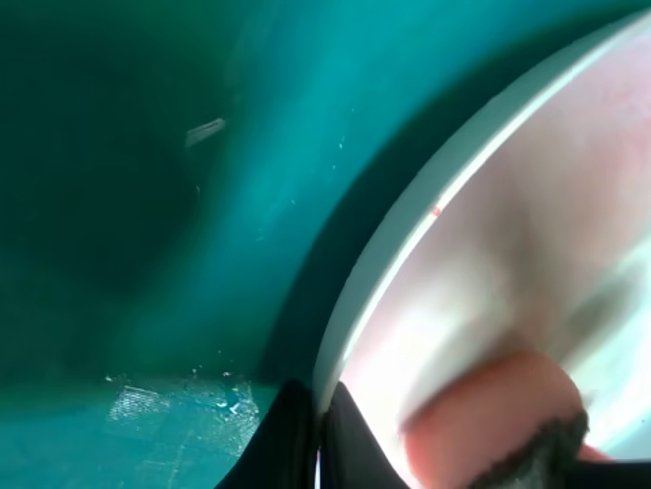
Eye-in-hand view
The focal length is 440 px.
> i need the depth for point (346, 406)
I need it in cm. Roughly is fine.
8 centimetres, roughly.
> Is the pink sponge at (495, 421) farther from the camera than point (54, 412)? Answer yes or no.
Yes
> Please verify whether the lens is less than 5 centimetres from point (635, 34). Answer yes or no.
No
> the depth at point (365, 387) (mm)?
That's 103 millimetres.
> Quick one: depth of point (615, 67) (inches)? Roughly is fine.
Approximately 4 inches.
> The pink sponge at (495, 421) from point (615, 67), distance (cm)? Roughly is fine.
It's about 8 centimetres.
